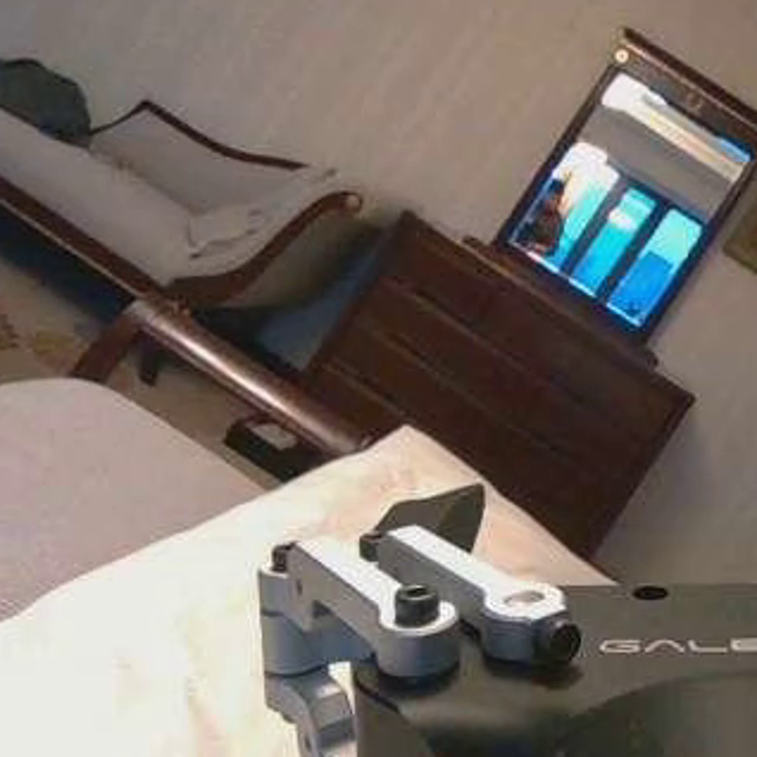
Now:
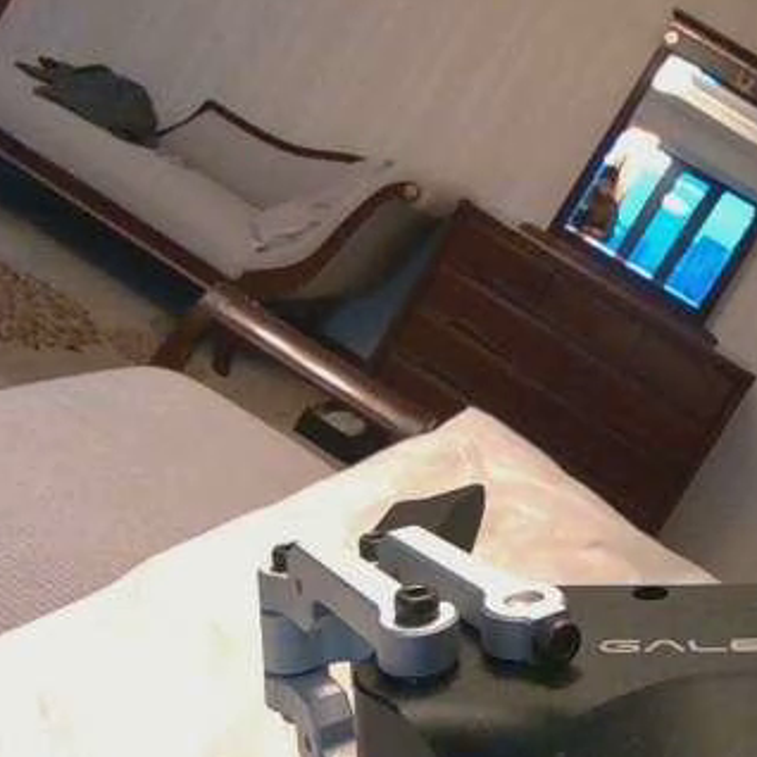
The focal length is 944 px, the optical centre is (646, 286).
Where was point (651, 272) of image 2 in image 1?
[594, 289]
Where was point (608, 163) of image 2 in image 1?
[555, 177]
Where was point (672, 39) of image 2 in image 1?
[622, 57]
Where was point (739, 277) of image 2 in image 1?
[682, 296]
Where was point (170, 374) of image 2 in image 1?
[93, 387]
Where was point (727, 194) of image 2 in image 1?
[673, 211]
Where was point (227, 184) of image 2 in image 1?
[161, 187]
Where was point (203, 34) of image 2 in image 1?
[142, 32]
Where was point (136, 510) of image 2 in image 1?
[50, 531]
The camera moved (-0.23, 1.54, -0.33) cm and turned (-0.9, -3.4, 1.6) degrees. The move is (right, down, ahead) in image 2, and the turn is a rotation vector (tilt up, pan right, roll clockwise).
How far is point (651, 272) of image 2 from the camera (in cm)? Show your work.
Match in image 1: (594, 289)
Lens distortion: small
Without the rotation = (594, 289) rotated by (0.9, 3.4, -1.6) degrees = (650, 275)
Shift in y = 275 - 272 = 3 px, too small to triangulate
Depth by eye ≈ 357.3 cm
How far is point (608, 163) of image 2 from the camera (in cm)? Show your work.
Match in image 1: (555, 177)
Lens distortion: small
Without the rotation = (555, 177) rotated by (0.9, 3.4, -1.6) degrees = (608, 164)
Shift in y = 164 - 163 = 1 px, too small to triangulate
Depth by eye ≈ 356.7 cm
